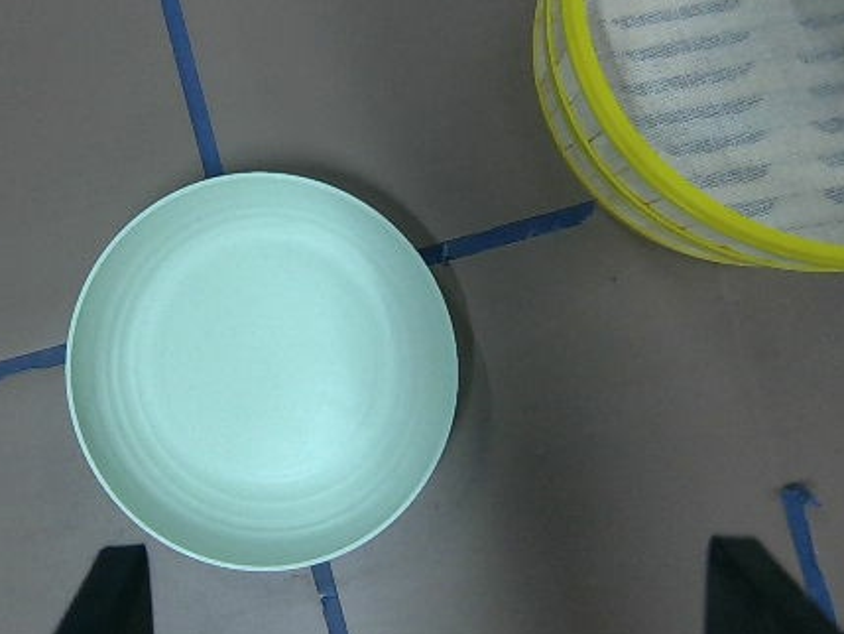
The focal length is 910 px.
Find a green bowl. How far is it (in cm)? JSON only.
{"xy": [260, 345], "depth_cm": 48.1}
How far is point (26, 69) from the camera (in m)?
0.500
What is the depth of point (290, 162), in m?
0.485
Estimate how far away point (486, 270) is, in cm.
47.4
